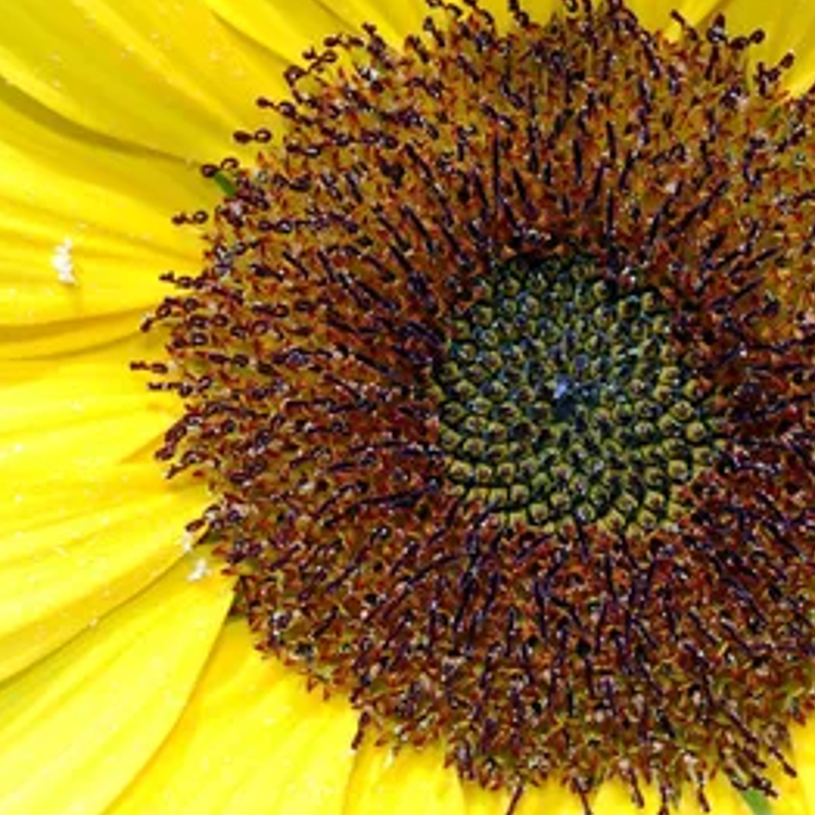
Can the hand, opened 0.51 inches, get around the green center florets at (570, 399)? No
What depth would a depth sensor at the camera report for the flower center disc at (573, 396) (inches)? The estimated depth of the flower center disc at (573, 396) from the camera is 9 inches.
